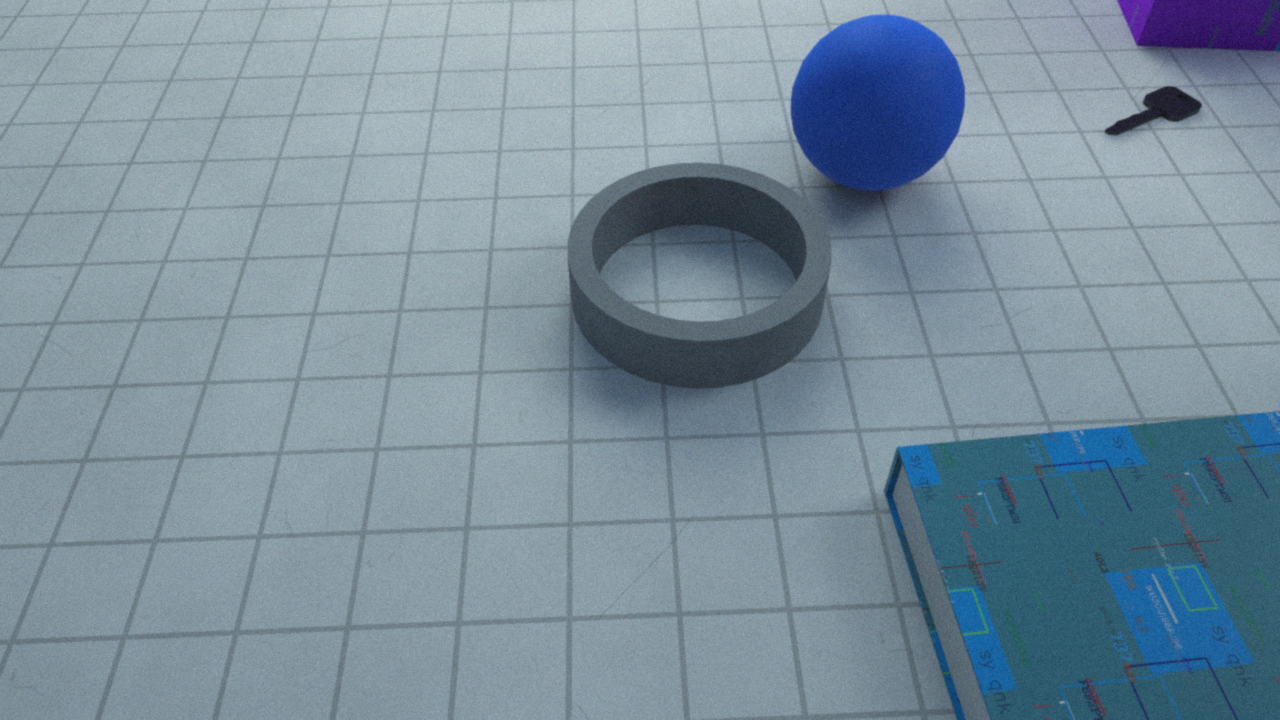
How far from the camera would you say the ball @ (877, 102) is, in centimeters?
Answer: roughly 36.3 centimetres
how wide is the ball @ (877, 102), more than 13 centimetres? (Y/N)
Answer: N
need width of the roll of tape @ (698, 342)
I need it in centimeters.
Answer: roughly 8.9 centimetres
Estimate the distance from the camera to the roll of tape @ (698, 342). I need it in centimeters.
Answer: roughly 32.6 centimetres
